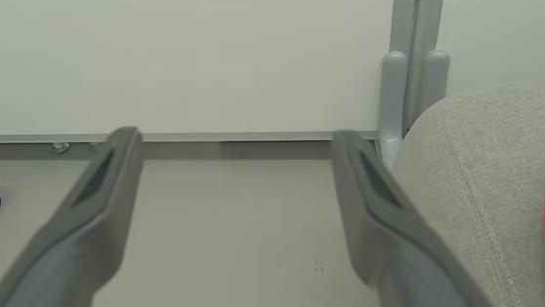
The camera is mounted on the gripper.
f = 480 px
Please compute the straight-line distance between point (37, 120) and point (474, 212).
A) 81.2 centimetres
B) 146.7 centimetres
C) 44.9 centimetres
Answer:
A
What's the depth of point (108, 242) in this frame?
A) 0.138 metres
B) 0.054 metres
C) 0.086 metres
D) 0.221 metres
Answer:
C
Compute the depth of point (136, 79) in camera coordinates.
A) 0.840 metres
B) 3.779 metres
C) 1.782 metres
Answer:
A
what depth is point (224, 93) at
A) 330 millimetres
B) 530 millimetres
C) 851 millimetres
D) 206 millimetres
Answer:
C
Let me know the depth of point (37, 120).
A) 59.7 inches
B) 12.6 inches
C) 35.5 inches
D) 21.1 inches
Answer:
C
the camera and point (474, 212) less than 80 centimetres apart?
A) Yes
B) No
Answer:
A
